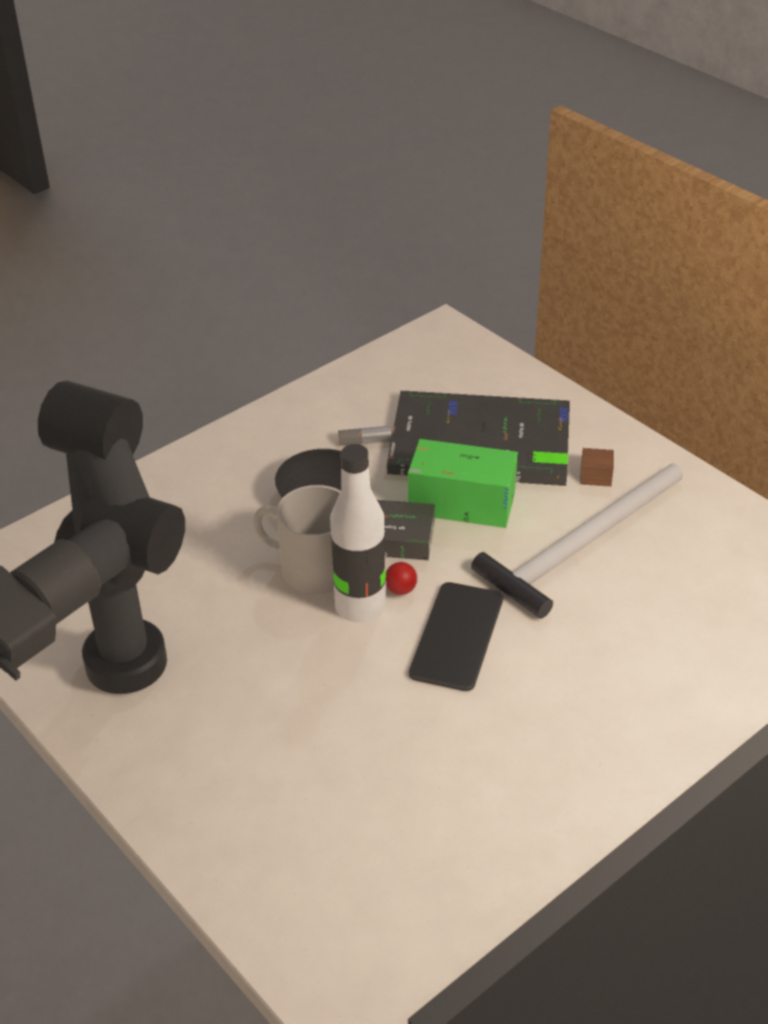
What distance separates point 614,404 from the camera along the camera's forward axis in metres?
2.276

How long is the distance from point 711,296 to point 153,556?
39.86 inches

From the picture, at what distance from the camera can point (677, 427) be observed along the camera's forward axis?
2.184 meters

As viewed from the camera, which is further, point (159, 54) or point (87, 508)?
point (159, 54)

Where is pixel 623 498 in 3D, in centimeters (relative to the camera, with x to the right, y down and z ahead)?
(29.9, -1.7, 175.5)

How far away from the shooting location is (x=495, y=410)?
6.248 ft

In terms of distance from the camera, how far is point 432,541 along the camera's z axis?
68.47 inches

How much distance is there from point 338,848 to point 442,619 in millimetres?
327

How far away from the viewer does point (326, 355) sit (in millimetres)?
3514

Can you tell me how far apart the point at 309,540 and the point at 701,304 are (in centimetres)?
75.7

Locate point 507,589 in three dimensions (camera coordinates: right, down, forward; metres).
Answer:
(0.145, 0.091, 1.650)

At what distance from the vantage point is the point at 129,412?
4.498 ft

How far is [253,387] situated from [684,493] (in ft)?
5.867

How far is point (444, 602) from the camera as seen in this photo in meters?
1.649

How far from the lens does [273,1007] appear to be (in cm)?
128.0

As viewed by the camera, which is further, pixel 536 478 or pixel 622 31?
pixel 622 31

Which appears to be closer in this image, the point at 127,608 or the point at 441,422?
the point at 127,608
